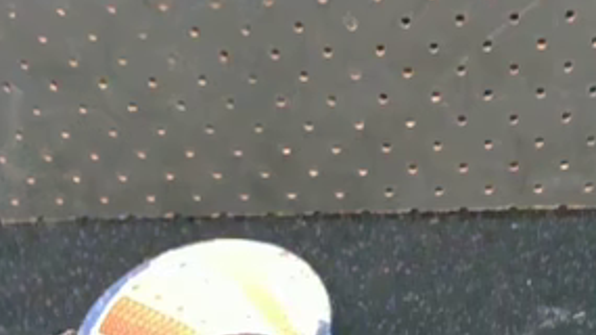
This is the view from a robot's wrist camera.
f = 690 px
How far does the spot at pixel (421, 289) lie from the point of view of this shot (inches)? The depth is 12.5 in.
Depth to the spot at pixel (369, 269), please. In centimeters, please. Maybe 33.4 cm.
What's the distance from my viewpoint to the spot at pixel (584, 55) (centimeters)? I'd estimate 30.8 cm.
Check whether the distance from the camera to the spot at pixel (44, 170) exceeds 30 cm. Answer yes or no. yes
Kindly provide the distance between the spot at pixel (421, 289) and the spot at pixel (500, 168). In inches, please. It comes to 3.0 in.
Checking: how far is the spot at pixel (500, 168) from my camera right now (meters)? Somewhere near 0.341 m.
